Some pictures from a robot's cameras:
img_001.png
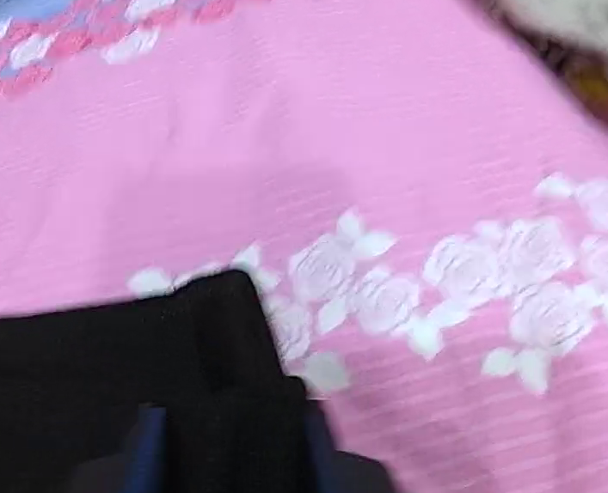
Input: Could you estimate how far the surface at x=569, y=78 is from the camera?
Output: roughly 9.4 inches
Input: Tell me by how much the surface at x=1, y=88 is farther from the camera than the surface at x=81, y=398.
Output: roughly 5.1 inches
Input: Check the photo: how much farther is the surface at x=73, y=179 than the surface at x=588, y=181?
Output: roughly 1.3 inches
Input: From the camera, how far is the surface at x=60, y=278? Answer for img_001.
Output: roughly 7.1 inches
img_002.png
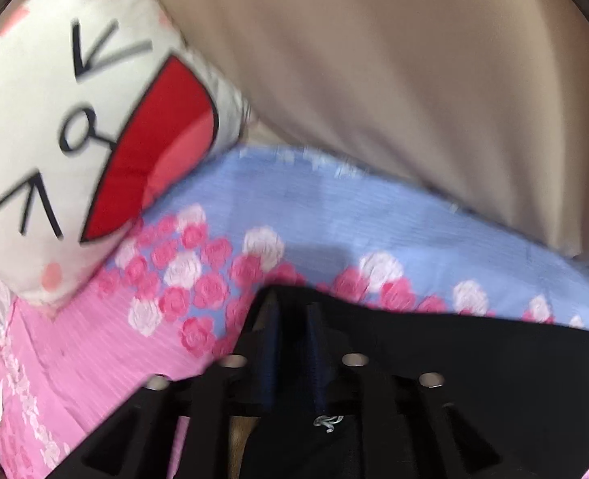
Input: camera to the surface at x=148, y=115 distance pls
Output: roughly 6.5 inches
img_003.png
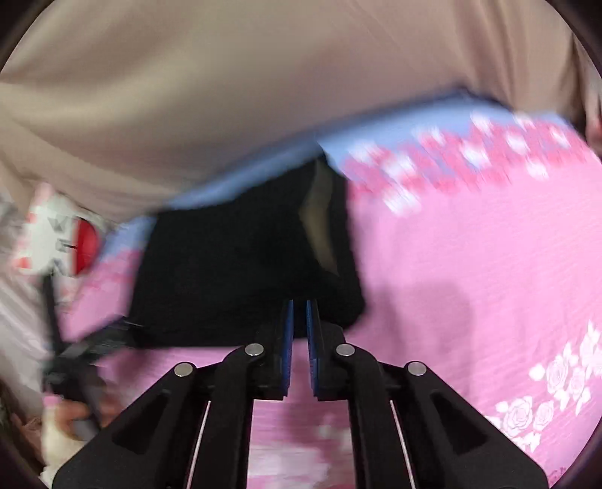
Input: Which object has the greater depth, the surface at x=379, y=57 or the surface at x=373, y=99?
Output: the surface at x=373, y=99
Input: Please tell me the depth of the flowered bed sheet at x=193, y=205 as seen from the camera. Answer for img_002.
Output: roughly 10.1 inches
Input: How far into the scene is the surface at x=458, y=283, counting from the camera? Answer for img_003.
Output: roughly 5.3 inches
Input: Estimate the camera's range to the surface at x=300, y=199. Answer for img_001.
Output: roughly 7.4 inches
